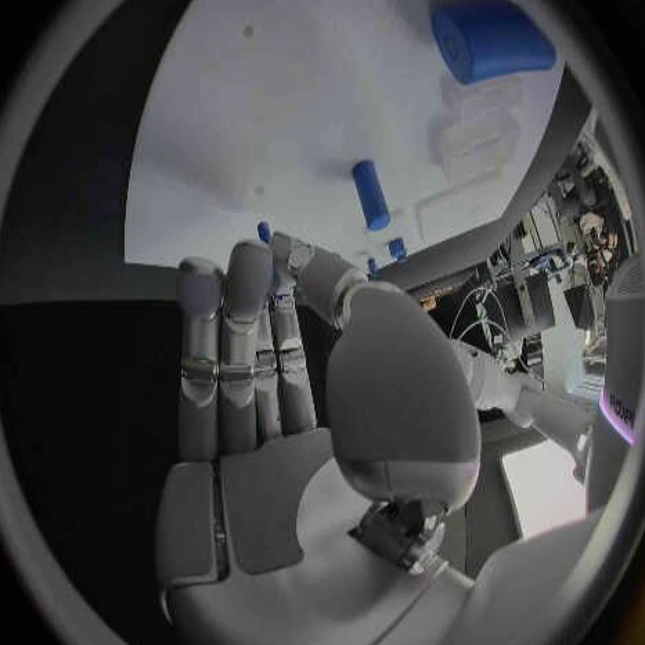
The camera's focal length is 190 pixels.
Q: Estimate how far from the lens point (385, 169) is. In inches, please. Roughly is fine. Reply in plain English.
A: It's 5 inches away.
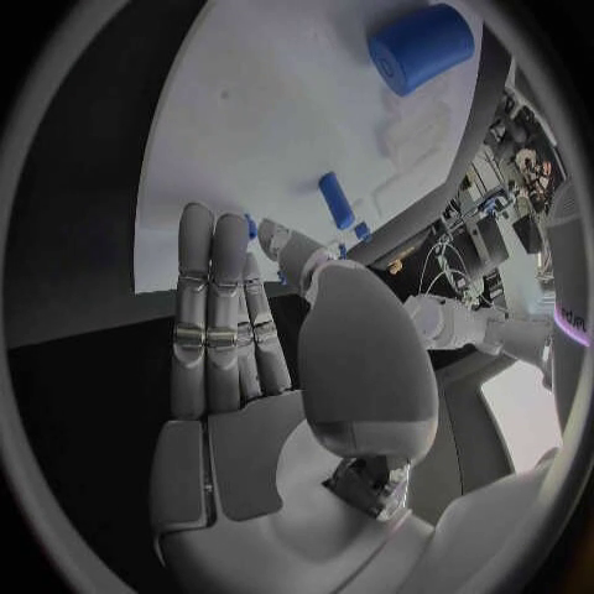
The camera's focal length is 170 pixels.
Q: Estimate how far from the lens point (170, 266) is. In inches, please. Roughly is fine. Reply in plain English.
A: It's 6 inches away.
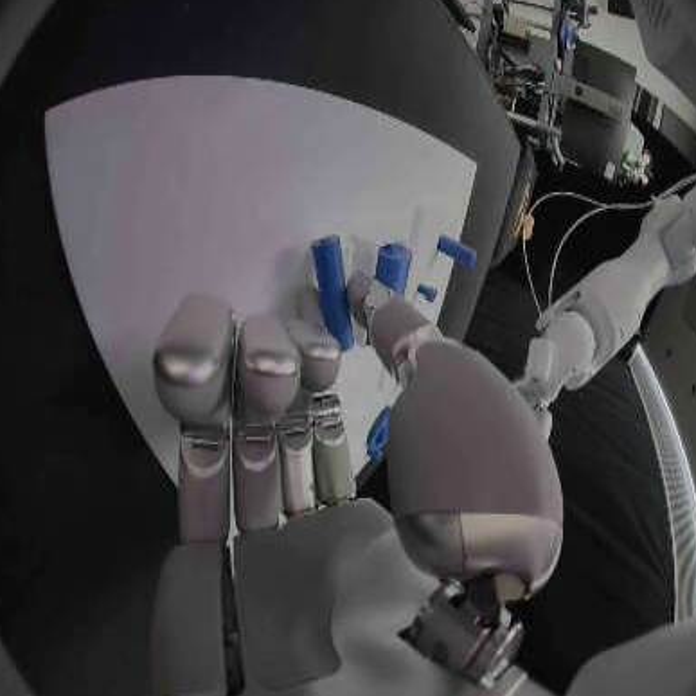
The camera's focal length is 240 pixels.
Q: Estimate how far from the lens point (459, 211) is. In inches, please. Roughly is fine. Reply in plain English.
A: It's 11 inches away.
